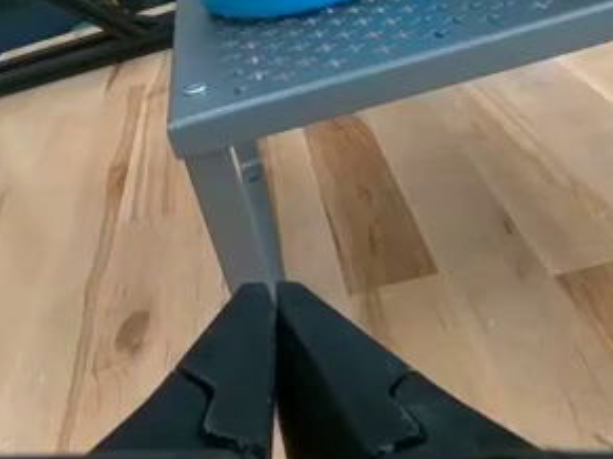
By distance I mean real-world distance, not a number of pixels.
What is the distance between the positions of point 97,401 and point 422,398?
0.889ft

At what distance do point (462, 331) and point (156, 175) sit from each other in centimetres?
26.3

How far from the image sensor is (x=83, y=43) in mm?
749

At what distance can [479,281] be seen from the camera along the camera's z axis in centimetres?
32.8

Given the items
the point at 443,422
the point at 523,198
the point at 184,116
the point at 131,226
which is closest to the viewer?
the point at 443,422

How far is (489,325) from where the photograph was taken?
0.999ft

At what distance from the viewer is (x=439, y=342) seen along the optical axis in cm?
30.2

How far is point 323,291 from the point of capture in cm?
34.3

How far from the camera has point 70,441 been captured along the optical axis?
293 mm

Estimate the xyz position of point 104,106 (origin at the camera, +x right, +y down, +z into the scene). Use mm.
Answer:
(-192, -117, 624)

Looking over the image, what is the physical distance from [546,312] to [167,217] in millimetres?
231

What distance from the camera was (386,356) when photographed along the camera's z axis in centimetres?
8.0

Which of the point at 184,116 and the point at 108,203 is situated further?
the point at 108,203

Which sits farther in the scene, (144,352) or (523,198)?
(523,198)

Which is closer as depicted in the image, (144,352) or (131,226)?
(144,352)

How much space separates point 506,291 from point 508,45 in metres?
0.139

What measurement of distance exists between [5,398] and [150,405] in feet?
0.977

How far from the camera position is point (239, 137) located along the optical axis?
0.696ft

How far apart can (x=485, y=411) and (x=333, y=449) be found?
212mm

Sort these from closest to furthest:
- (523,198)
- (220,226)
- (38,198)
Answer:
(220,226) < (523,198) < (38,198)

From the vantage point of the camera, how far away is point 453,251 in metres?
0.348

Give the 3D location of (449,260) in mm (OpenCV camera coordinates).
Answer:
(67, 14, 344)

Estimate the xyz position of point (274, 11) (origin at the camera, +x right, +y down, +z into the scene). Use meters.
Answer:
(-0.013, -0.084, 0.261)
